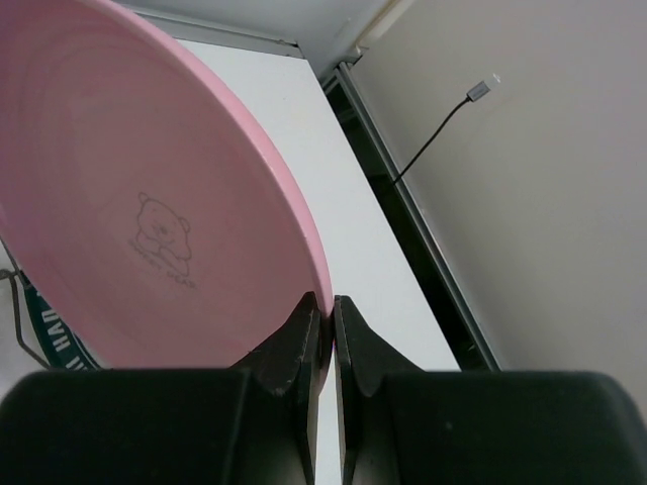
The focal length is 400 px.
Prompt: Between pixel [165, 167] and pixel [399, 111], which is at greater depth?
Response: pixel [399, 111]

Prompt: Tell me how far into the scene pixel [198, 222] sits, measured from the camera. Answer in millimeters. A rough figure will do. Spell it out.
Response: one hundred seventy-six millimetres

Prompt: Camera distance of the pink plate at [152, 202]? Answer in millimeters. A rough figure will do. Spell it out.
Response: one hundred eighty-two millimetres

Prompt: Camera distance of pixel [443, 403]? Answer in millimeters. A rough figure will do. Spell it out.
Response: thirty-three millimetres

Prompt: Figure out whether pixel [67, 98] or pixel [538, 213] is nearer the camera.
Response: pixel [67, 98]

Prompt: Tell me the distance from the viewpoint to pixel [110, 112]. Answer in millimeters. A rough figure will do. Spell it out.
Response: one hundred sixty-four millimetres

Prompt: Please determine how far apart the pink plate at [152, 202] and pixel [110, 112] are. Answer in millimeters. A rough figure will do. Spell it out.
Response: forty-one millimetres

